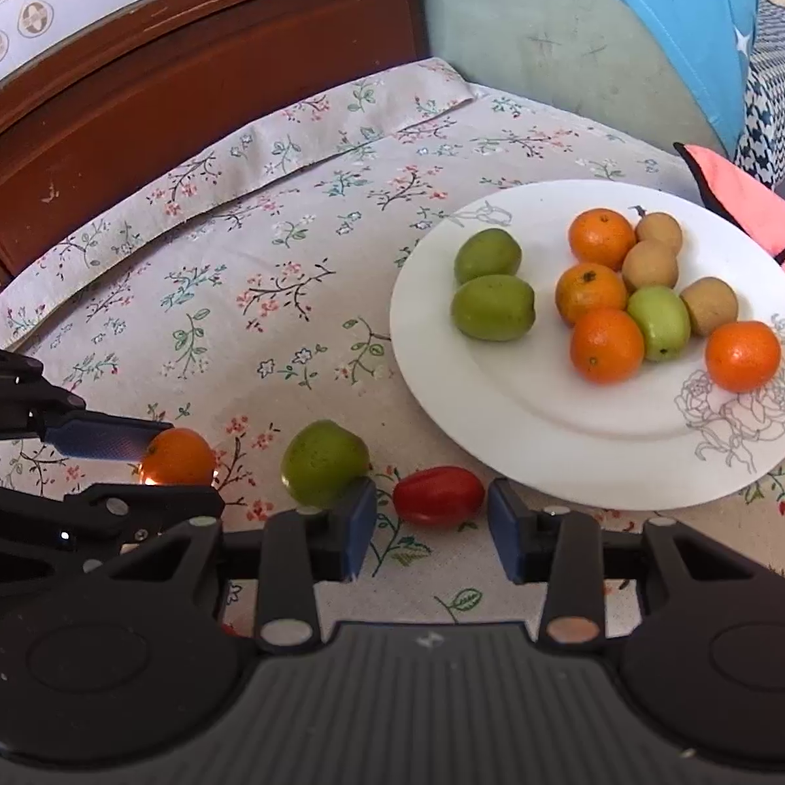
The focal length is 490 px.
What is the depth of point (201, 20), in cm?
26.3
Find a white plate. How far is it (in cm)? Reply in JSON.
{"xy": [539, 431], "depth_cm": 17.5}
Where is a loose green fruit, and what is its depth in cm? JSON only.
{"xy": [323, 463], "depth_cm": 16.0}
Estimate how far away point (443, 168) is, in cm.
32.4
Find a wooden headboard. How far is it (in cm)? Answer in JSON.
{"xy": [173, 86], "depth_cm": 28.4}
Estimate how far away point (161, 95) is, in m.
0.28
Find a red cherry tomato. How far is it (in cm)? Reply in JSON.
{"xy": [438, 495], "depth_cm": 15.7}
